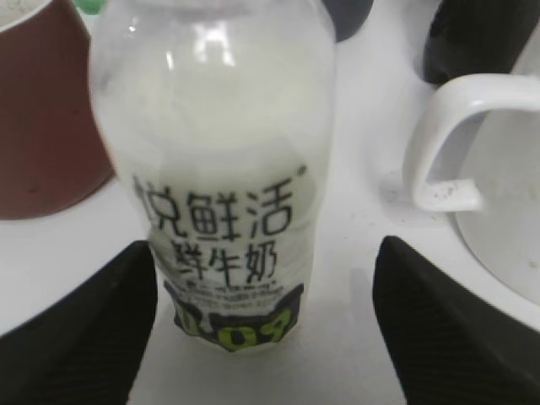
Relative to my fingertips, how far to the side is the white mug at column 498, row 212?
Right: 9.1 cm.
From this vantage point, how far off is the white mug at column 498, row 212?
About 16.4 cm.
